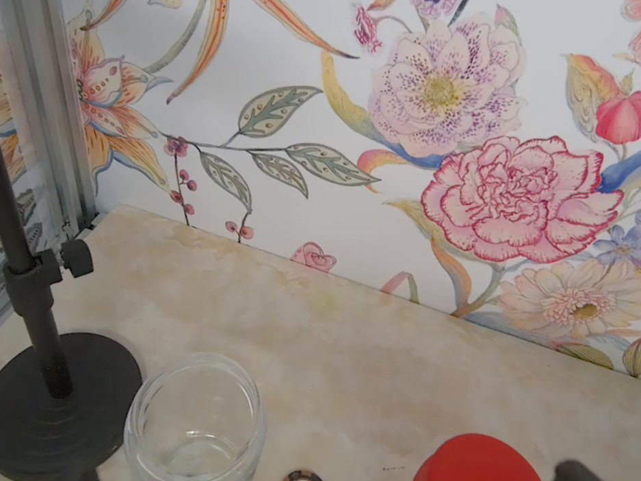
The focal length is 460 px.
In the comparison between pixel (131, 317) and pixel (499, 83), the closer to the camera is pixel (499, 83).
The camera is separated from pixel (182, 57) by 412 millimeters.
Seen from the camera, pixel (380, 436) lies at a depth of 395 millimeters.
From the viewpoint of this photo, pixel (59, 113) is 462 millimeters away.
From the viewpoint of this photo, pixel (579, 37) is 320 millimeters away.
